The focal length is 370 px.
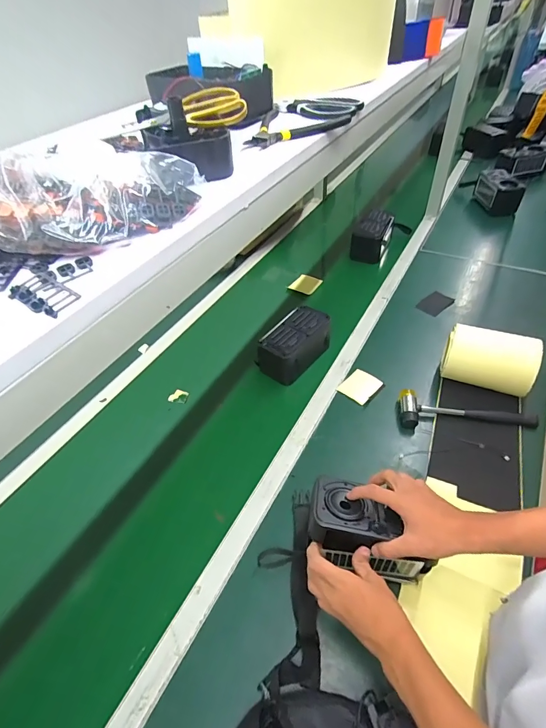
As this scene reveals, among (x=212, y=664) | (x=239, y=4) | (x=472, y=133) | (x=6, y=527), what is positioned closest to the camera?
(x=212, y=664)

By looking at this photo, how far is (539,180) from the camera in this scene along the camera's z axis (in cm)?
136.3

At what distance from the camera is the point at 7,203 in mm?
282

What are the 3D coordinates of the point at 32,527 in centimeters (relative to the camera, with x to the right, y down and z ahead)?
(-44.4, 30.2, 68.7)

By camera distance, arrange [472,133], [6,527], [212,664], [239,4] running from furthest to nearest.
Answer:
[472,133] > [6,527] > [239,4] > [212,664]

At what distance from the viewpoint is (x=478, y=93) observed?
86.65 inches

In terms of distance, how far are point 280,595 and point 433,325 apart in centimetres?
70.6

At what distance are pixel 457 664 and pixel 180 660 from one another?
368 millimetres

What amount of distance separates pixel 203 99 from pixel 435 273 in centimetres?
86.2

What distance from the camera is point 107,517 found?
2.300ft

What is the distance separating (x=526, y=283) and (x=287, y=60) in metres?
0.830

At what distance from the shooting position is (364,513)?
1.710 feet

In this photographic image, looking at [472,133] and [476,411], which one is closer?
[476,411]

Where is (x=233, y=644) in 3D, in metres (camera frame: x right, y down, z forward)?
(-0.055, 0.392, 0.519)

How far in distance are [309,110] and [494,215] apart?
1.076 meters

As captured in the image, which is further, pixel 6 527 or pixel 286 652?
pixel 6 527

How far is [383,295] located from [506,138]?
113.7 centimetres

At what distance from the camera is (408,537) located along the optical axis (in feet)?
1.515

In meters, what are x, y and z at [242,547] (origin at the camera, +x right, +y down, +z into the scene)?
(-0.050, 0.299, 0.608)

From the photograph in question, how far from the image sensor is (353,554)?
0.499 m

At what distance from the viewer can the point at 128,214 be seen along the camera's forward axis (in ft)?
0.968

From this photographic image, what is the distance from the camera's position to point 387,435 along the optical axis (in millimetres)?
743

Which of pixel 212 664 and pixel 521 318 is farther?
pixel 521 318
